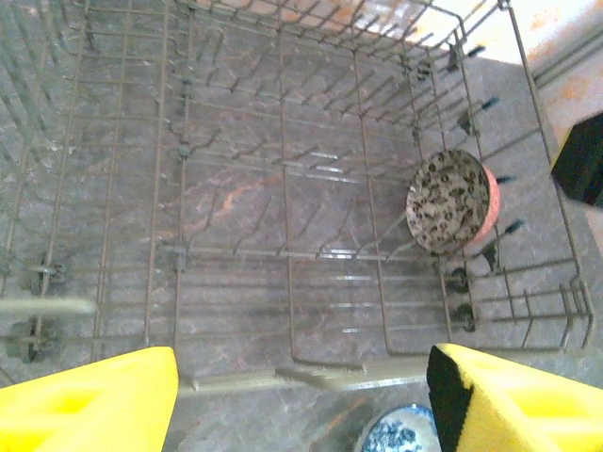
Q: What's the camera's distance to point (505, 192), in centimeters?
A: Close to 60 cm.
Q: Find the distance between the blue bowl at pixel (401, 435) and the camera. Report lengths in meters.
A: It's roughly 0.39 m from the lens.
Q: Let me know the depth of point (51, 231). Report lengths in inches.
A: The depth is 13 in.
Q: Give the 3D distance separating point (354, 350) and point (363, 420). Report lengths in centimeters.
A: My estimate is 7 cm.
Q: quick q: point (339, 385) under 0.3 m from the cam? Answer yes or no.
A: Yes.
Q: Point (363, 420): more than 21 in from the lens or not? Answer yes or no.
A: No.
